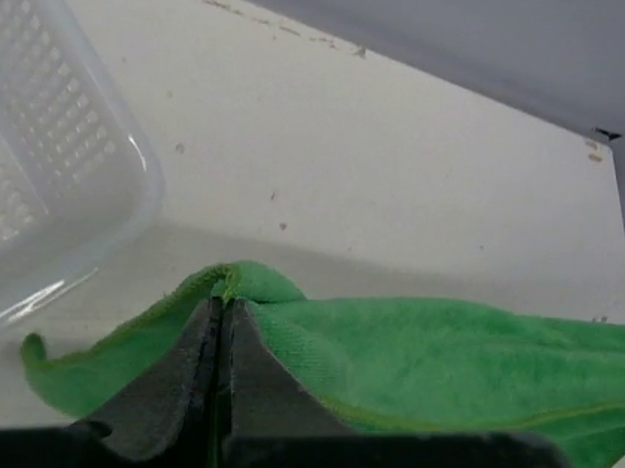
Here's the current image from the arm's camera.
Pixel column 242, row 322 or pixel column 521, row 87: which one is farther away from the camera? pixel column 521, row 87
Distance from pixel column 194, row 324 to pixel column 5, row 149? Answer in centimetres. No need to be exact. 32 cm
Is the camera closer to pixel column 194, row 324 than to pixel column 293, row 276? yes
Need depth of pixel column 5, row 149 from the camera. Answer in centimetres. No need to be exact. 37 cm
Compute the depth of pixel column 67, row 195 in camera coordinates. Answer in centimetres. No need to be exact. 38 cm
